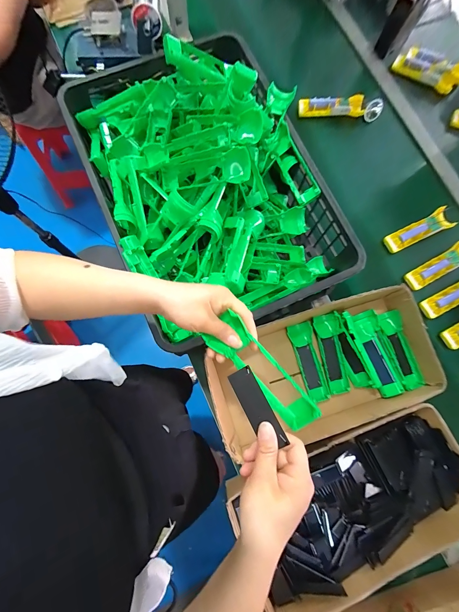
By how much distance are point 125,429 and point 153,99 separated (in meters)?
0.579

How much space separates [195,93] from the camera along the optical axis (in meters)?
0.567

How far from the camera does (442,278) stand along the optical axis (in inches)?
24.74

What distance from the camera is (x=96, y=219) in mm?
1485

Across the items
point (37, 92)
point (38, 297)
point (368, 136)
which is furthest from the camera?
point (37, 92)

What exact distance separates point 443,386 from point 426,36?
0.954 m

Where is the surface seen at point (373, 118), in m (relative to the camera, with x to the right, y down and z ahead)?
(0.364, -0.470, 0.726)

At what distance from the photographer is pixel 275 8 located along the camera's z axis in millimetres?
981

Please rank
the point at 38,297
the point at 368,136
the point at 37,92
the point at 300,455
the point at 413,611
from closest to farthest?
the point at 300,455, the point at 38,297, the point at 413,611, the point at 368,136, the point at 37,92

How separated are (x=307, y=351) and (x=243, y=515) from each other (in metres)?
0.372

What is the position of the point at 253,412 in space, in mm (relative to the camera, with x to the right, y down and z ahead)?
(27, 121, 292)

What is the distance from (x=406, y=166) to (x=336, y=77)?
41.3cm

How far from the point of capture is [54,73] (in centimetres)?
68.4

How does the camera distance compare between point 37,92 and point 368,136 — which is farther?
point 37,92

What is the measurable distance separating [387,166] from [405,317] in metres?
0.376

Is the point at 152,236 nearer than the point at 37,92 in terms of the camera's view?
Yes

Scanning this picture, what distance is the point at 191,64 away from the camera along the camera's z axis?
1.704 ft

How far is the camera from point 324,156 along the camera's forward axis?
68.8 centimetres

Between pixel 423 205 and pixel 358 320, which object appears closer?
pixel 358 320

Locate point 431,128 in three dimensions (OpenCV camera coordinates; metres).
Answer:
(0.523, -0.456, 0.747)

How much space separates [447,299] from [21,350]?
76.0 centimetres

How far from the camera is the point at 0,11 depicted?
28.26 inches

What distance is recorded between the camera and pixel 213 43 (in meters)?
0.586
